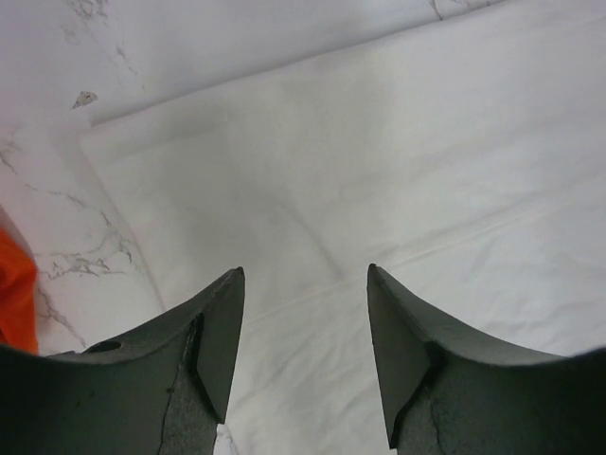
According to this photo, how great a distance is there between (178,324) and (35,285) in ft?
0.467

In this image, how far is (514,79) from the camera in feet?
0.664

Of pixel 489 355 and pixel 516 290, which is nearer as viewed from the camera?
pixel 489 355

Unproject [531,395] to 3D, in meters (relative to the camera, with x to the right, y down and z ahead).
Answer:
(0.027, 0.020, 0.045)

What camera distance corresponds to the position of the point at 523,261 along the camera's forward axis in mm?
232

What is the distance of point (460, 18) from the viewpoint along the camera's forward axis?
0.621ft

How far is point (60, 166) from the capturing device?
173mm

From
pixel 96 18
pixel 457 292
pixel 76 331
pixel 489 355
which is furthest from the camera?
pixel 457 292

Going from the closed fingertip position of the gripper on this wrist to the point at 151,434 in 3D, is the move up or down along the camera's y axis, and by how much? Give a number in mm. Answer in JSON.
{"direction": "down", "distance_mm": 18}

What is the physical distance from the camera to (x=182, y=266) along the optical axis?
195 millimetres

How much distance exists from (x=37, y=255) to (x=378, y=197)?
0.577 feet

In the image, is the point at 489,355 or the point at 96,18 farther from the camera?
the point at 96,18

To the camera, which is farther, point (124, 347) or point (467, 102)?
point (467, 102)

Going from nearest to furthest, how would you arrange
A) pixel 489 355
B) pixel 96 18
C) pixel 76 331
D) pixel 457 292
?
pixel 489 355
pixel 96 18
pixel 76 331
pixel 457 292

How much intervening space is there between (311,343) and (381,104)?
0.458 ft

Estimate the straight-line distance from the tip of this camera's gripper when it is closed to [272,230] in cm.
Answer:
5.5

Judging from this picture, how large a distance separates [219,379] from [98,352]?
1.72 inches

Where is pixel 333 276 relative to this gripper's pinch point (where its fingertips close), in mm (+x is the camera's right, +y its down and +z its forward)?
(16, 8, 62)

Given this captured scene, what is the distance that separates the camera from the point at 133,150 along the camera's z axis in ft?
0.581

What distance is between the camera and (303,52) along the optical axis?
0.180m

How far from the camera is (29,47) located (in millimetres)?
160

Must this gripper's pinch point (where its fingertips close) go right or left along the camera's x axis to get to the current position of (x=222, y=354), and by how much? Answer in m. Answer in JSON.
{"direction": "left", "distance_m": 0.024}

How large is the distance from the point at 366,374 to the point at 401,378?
149 millimetres

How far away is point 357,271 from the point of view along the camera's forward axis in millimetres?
213

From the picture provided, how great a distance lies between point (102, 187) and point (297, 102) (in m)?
0.104

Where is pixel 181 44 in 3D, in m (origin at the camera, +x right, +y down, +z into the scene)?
(-0.059, -0.085, 0.170)

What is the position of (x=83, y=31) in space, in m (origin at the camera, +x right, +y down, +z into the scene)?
(-0.099, -0.087, 0.162)
